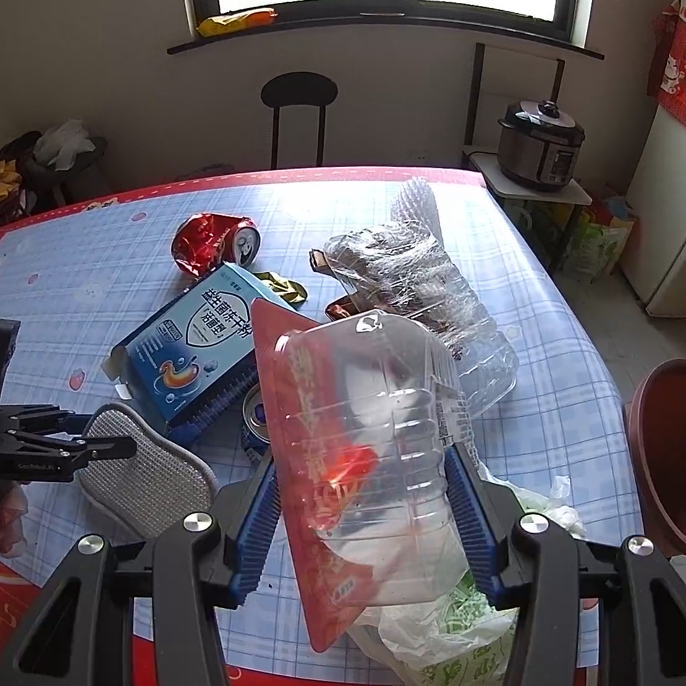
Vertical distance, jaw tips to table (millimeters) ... 162
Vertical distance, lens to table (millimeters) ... 288
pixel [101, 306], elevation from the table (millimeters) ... 0
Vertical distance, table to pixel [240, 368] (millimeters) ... 44
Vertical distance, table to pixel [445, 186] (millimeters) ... 0
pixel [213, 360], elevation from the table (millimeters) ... 46
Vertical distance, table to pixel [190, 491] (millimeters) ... 40
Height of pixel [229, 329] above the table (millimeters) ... 47
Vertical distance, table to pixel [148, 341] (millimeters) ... 46
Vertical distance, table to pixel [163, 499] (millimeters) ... 35
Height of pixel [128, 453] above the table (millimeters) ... 46
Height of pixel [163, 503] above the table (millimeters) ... 34
